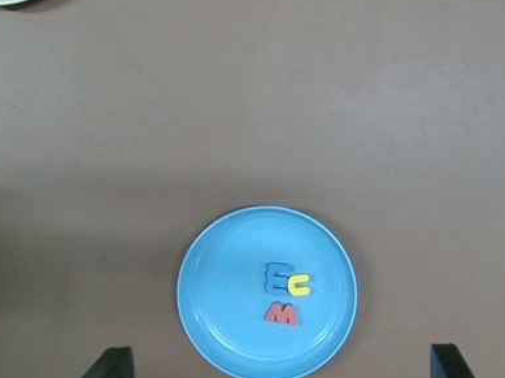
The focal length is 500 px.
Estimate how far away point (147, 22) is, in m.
0.562
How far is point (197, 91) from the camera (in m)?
0.564
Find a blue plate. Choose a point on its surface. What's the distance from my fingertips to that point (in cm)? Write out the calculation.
Where the fingertips would meet: pixel (284, 352), depth ≈ 16.4 cm
Blue plate: pixel (266, 291), depth ≈ 56.5 cm
Forward = object depth - fingertip depth = 56.5 - 16.4 = 40.1 cm
Right of the fingertips ≈ -4.6 cm
Down from the fingertips ≈ 7.7 cm
Distance = √(forward² + right² + down²) = √(40.1² + (-4.6)² + 7.7²) = 41.1 cm
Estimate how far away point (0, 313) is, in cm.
58.2
